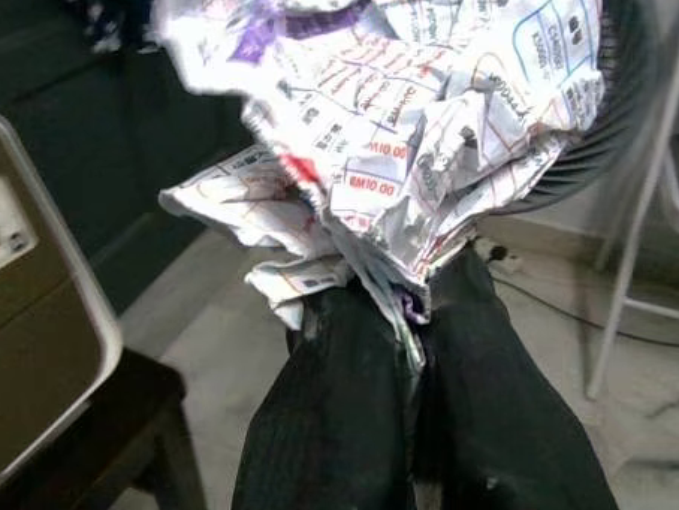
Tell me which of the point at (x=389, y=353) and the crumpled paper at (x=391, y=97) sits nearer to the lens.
the point at (x=389, y=353)
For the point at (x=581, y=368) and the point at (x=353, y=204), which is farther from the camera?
the point at (x=581, y=368)
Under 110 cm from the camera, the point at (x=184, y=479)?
yep
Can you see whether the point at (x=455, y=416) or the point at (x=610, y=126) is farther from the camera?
the point at (x=610, y=126)
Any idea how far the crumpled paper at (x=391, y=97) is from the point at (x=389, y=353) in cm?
~4.1 cm
